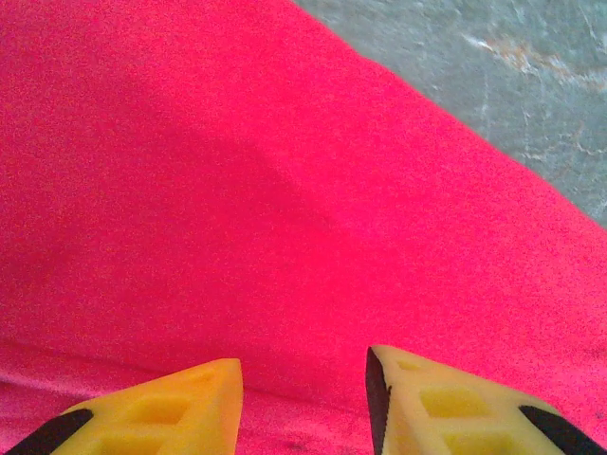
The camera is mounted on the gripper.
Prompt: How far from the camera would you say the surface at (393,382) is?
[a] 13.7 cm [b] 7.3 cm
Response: b

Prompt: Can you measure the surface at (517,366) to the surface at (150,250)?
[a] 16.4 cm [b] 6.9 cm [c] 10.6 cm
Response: a

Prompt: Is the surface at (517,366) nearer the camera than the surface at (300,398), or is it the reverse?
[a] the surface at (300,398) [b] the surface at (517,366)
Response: a

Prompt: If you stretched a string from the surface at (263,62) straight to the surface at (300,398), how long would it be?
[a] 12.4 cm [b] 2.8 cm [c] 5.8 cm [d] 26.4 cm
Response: a

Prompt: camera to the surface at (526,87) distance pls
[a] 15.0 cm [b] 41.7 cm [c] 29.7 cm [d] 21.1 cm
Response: a

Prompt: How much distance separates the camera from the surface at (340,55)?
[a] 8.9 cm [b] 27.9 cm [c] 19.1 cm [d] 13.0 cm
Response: d

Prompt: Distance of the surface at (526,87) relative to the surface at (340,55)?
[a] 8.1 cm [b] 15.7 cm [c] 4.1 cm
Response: a

